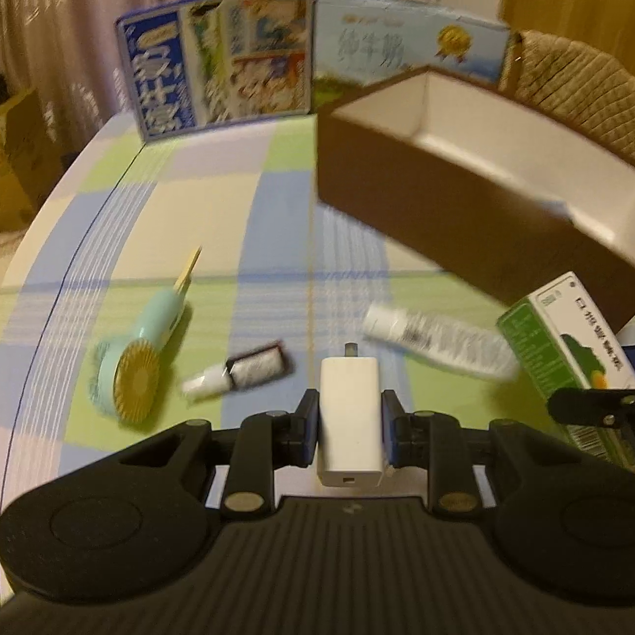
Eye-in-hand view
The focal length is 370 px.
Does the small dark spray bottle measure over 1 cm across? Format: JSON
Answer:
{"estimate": true}
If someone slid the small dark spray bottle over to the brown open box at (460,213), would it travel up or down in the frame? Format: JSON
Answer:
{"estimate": "up"}
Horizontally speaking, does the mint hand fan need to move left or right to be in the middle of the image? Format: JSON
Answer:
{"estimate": "right"}
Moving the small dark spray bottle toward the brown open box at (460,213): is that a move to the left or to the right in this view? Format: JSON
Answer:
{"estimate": "right"}
